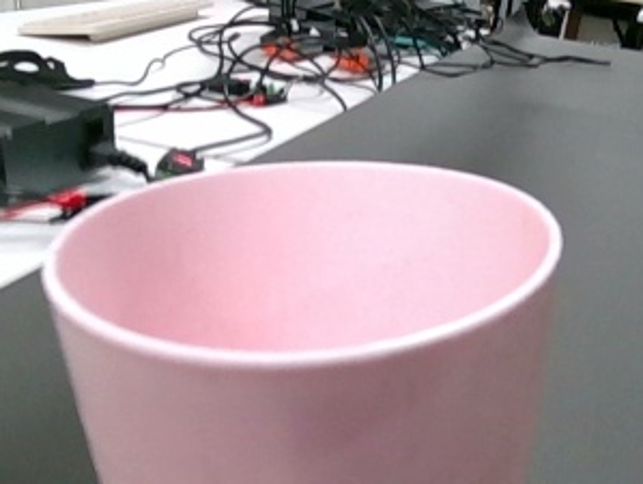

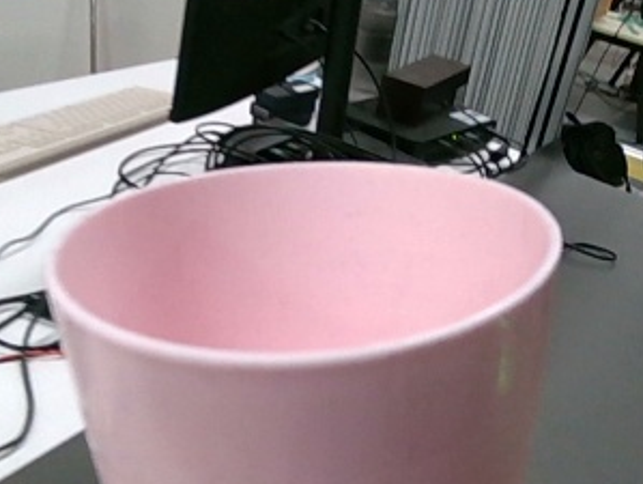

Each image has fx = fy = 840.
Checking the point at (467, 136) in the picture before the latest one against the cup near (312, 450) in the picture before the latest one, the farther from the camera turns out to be the point at (467, 136) in the picture before the latest one.
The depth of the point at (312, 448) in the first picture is 3.5 in.
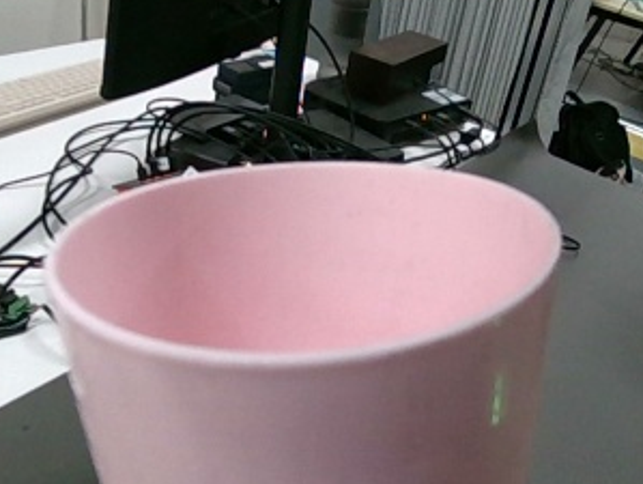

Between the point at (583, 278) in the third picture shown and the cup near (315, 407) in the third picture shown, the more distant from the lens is the point at (583, 278) in the third picture shown.
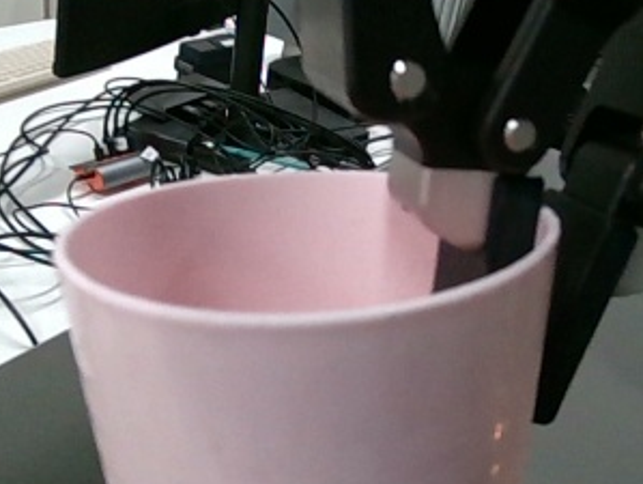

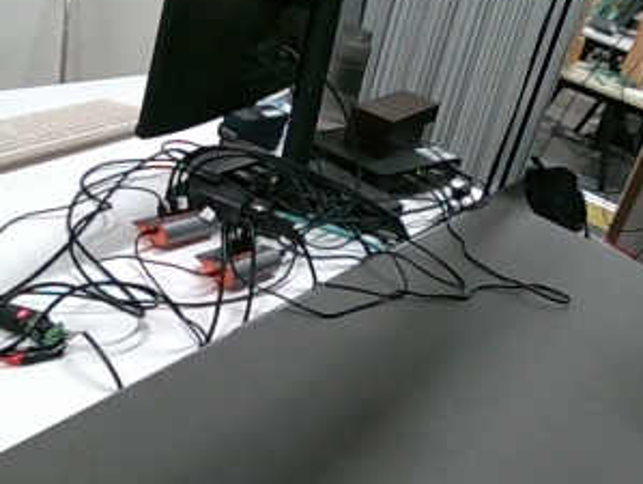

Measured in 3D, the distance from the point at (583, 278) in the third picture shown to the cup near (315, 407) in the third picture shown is 40.2 in.
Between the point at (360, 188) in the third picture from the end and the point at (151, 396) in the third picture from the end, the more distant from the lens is the point at (360, 188) in the third picture from the end.
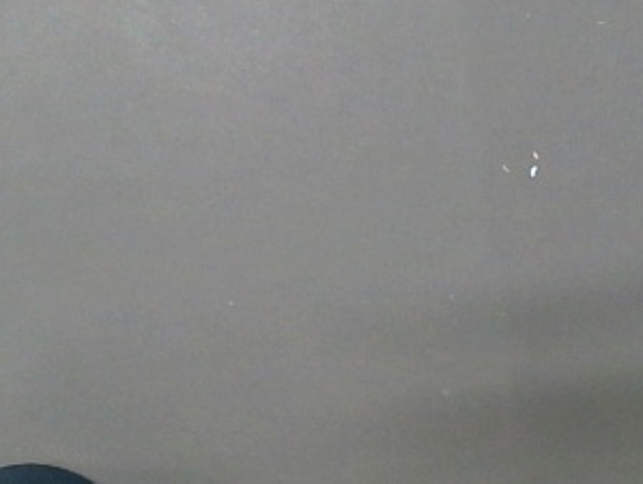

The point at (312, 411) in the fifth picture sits 32.1 in from the camera.
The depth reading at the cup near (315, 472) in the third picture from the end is 3.6 in.
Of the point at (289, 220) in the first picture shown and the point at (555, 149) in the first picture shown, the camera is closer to the point at (289, 220) in the first picture shown.
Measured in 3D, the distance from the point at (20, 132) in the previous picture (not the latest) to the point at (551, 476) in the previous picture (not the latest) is 34.7 in.
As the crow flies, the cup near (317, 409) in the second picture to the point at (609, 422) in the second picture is 31.7 in.
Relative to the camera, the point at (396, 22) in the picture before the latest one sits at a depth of 105.4 in.
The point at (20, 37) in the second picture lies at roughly 100.7 in from the camera.
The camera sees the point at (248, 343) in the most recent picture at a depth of 23.4 in.
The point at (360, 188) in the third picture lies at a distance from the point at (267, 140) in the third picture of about 40.2 in.
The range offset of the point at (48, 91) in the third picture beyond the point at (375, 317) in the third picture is 44.3 in.
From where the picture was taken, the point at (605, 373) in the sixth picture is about 22.7 in away.
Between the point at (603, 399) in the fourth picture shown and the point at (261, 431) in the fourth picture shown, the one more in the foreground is the point at (261, 431) in the fourth picture shown.
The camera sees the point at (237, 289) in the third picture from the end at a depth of 5.8 in.
